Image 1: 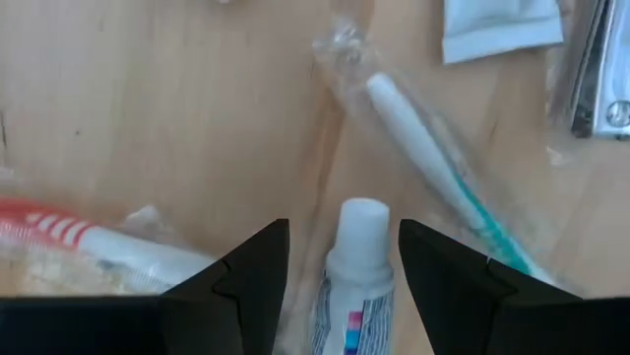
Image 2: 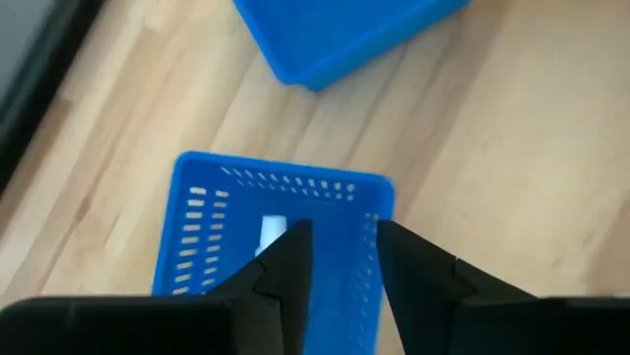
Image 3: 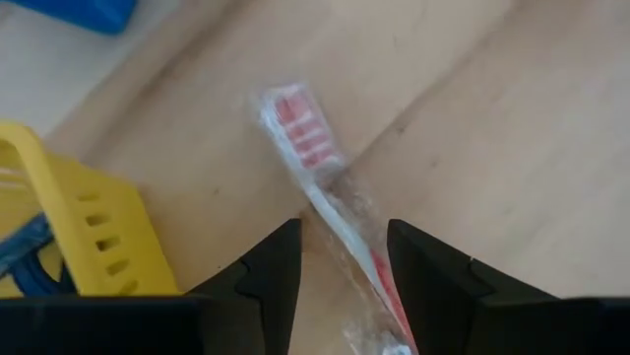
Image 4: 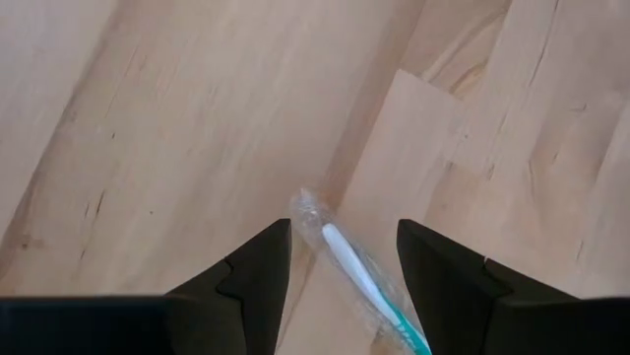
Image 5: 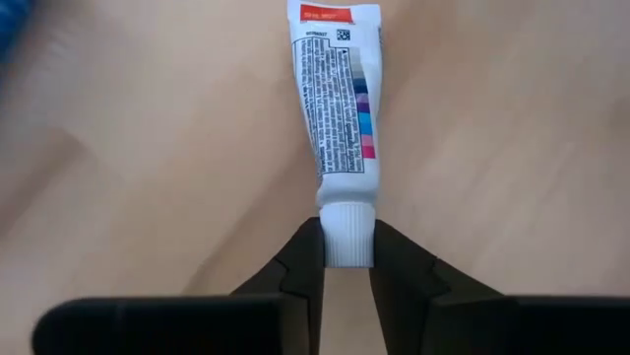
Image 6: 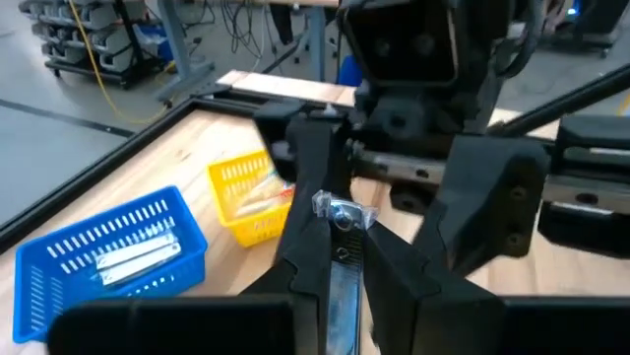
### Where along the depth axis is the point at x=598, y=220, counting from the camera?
Roughly 13.2 centimeters.

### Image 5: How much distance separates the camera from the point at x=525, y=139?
Roughly 12.5 centimeters.

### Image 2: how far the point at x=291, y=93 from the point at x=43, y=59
Roughly 18.5 centimeters.

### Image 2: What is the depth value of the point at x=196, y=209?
Roughly 18.1 centimeters.

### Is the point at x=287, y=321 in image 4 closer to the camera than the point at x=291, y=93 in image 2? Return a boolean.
True

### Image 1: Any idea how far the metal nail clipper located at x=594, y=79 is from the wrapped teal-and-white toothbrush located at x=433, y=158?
Roughly 5.1 centimeters.

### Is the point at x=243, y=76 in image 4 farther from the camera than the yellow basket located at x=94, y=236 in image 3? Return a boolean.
True

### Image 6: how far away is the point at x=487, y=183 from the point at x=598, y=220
Roughly 6.4 centimeters.

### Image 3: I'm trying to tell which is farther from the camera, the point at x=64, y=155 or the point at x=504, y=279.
The point at x=64, y=155.

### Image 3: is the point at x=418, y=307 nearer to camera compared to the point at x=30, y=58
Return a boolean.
True

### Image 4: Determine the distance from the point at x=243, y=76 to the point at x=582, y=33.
Roughly 19.9 centimeters.

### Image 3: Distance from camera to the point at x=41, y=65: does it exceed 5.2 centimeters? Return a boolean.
True

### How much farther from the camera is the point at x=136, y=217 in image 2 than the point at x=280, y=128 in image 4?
6.5 centimeters.

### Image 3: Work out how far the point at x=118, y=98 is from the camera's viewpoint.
Roughly 12.5 centimeters.

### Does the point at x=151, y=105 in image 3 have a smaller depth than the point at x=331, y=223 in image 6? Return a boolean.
False

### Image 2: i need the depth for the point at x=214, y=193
Roughly 19.6 centimeters.

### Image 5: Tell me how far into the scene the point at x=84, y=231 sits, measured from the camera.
Roughly 12.1 centimeters.

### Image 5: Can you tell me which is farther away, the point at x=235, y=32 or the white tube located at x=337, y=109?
The point at x=235, y=32.

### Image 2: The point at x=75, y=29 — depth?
Roughly 24.0 centimeters.

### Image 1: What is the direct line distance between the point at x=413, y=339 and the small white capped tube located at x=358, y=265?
Roughly 5.4 centimeters.

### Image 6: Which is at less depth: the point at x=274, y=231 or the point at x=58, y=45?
The point at x=274, y=231.

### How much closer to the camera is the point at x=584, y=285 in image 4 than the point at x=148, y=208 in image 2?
3.6 centimeters.

